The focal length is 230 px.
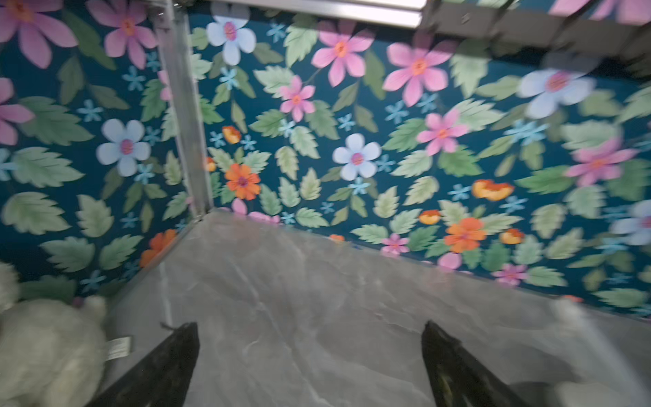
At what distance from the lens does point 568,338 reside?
42.7 centimetres

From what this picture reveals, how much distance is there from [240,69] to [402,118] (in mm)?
301

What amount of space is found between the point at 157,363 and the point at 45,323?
11.24 inches

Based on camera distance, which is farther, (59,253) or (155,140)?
(155,140)

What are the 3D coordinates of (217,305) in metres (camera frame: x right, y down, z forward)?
(-0.171, 0.151, 0.354)

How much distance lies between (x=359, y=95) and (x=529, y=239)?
0.438 m

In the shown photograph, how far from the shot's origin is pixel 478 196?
46.3cm

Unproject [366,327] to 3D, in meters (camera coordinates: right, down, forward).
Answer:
(0.066, 0.187, 0.373)

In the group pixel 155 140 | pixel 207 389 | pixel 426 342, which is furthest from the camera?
pixel 155 140

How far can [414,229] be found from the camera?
0.520 m

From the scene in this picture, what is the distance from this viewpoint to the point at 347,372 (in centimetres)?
31.6

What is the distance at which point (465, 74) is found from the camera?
36.8 cm

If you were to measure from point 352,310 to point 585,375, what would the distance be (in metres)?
0.371

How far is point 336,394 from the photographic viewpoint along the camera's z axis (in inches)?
11.58

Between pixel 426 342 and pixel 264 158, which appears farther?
pixel 264 158

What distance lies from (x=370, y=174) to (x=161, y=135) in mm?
424

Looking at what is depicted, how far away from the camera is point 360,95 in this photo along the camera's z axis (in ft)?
1.326

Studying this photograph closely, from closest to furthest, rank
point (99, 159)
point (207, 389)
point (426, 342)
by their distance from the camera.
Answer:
point (426, 342), point (207, 389), point (99, 159)

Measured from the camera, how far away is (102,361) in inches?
10.43

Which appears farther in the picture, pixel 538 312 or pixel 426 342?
pixel 538 312

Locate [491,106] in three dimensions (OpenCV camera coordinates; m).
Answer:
(0.267, -0.146, 0.385)

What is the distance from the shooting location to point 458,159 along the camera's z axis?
434 millimetres

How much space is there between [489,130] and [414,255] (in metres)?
0.282
